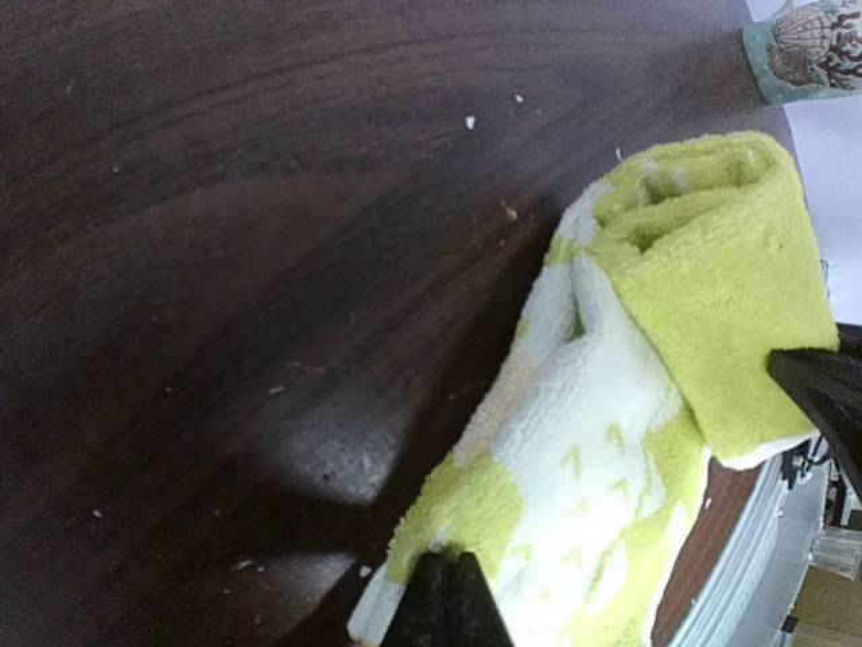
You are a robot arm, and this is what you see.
Relative to my fingertips, how far to the side is the towel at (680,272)? right: 0.055 meters
How deep is the towel relative to the fingertips, in the gripper's pointing direction? approx. 0.031 meters
Homework: given the wrist camera view, must the robot's hand move up or down to point directly at the towel? up
